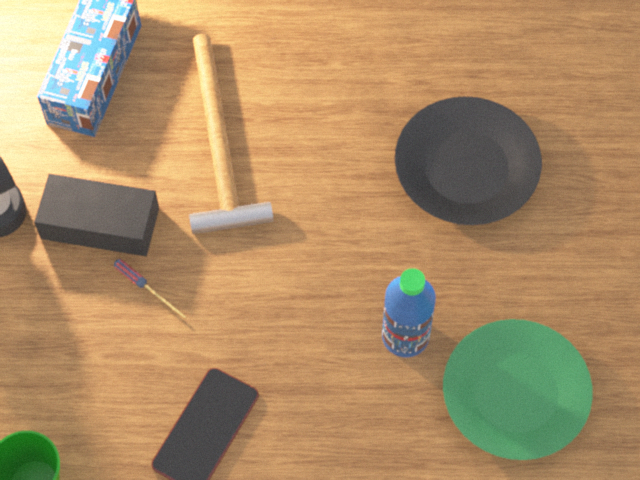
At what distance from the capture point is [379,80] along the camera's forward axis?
2.109 metres

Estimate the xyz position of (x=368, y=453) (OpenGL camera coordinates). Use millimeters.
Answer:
(61, -268, -1869)

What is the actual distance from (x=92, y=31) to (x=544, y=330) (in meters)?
0.739

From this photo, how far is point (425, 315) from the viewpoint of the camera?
1.817m

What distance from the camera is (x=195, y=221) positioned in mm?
1983

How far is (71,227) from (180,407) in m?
0.278

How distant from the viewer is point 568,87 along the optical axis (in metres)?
2.102

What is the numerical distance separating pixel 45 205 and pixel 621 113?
803mm

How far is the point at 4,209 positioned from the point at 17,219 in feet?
0.074

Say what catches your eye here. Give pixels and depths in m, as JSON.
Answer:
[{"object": "screwdriver", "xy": [140, 281], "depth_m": 1.959}, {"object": "phone", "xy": [205, 427], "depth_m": 1.876}]

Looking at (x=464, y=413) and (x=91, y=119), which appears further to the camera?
(x=91, y=119)

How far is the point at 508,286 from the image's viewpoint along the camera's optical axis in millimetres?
1968

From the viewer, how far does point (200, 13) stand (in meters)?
2.160

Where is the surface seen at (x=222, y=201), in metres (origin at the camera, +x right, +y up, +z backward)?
(-0.131, 0.052, -2.000)

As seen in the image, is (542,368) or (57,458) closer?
(57,458)

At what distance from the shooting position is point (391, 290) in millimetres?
1819

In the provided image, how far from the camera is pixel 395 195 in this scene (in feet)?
6.655
